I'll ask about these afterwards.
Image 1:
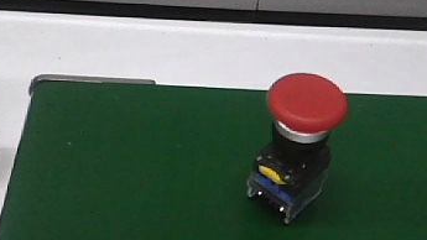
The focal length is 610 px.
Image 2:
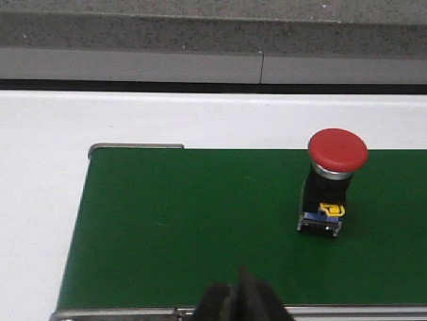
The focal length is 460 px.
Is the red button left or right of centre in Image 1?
right
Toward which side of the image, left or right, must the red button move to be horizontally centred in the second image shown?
left
